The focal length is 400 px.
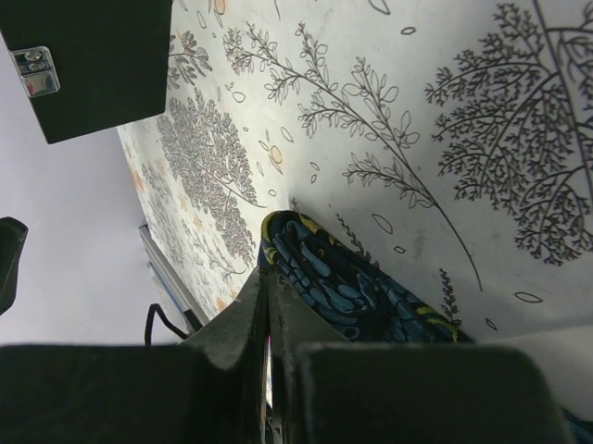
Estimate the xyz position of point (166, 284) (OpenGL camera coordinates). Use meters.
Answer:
(-0.194, -0.093, -0.584)

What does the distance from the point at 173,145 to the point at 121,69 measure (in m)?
0.078

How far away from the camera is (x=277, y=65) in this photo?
137mm

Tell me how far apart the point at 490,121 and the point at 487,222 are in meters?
0.023

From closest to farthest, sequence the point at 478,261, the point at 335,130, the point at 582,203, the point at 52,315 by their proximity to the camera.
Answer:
1. the point at 582,203
2. the point at 478,261
3. the point at 335,130
4. the point at 52,315

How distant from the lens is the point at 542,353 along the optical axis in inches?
3.63

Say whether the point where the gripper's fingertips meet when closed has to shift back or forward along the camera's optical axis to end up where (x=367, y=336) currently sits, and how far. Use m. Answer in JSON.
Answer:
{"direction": "back", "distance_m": 0.022}

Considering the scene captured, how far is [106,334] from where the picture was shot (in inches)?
26.87

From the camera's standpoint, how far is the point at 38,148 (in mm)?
506

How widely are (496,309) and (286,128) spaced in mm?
91

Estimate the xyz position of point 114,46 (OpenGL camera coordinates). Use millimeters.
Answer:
(-92, 88, -196)

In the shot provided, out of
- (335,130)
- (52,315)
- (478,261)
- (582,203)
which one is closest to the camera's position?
(582,203)

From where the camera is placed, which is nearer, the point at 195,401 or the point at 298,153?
the point at 195,401

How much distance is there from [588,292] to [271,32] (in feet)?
0.372

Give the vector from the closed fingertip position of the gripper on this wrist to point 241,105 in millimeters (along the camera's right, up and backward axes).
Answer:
(-14, 70, -22)

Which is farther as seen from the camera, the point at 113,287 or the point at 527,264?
the point at 113,287

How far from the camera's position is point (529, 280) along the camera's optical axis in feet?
0.291

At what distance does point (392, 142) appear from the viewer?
10.7cm

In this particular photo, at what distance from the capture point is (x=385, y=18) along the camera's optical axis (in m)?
0.094

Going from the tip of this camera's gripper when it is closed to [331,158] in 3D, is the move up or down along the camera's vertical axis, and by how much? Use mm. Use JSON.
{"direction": "up", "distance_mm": 41}

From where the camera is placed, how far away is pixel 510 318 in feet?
0.316

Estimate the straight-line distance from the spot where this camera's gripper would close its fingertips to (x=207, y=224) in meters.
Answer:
0.148

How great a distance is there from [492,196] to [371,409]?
7.1 cm

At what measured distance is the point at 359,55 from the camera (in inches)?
4.13

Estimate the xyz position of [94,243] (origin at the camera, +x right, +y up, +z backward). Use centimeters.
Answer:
(-31.6, -3.4, -60.3)

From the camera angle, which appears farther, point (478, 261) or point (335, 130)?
point (335, 130)

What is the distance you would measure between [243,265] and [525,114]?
19.7 cm
